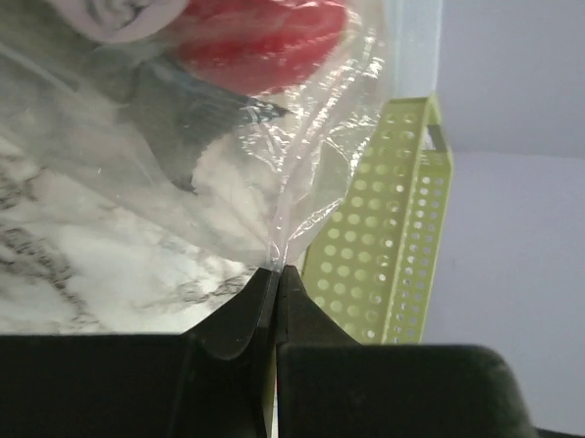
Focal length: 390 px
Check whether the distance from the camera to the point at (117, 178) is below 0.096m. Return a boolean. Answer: false
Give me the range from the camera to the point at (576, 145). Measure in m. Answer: approximately 0.727m
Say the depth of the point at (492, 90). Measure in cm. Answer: approximately 64.0cm
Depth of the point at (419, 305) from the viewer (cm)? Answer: approximately 47.1cm
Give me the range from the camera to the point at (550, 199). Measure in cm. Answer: approximately 77.2cm
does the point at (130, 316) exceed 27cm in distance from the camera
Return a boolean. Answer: false
